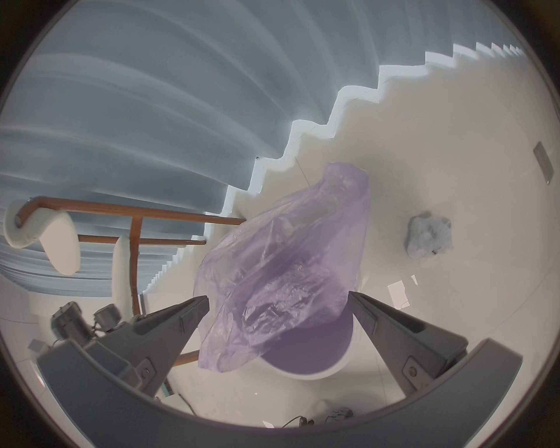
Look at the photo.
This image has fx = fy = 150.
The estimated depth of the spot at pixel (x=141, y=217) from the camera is twelve inches.
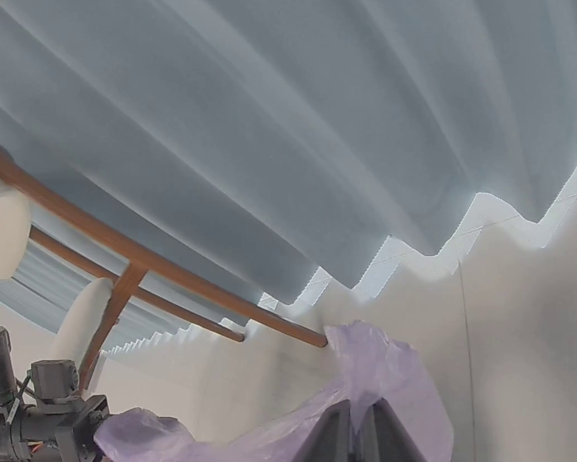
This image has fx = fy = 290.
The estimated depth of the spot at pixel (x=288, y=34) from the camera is twelve inches.
